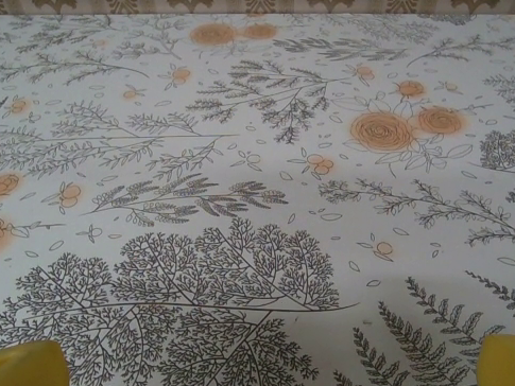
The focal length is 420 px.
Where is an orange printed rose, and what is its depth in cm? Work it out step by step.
Position in the image: (378, 130)
Edges: (350, 131), (411, 131)
Span in the image = 411 - 350 = 61 px
True span ~ 3.9 cm
Depth = focal length * true span / span in the image = 420 * 3.9 / 61 = 26.9 cm
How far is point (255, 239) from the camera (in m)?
0.213
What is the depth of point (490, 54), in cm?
33.0
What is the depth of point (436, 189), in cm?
23.3
